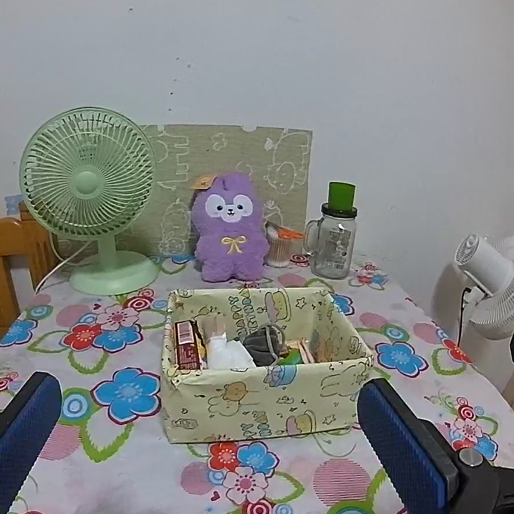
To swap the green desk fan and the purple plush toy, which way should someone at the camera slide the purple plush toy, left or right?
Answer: left
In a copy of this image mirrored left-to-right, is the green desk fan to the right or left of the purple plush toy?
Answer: right
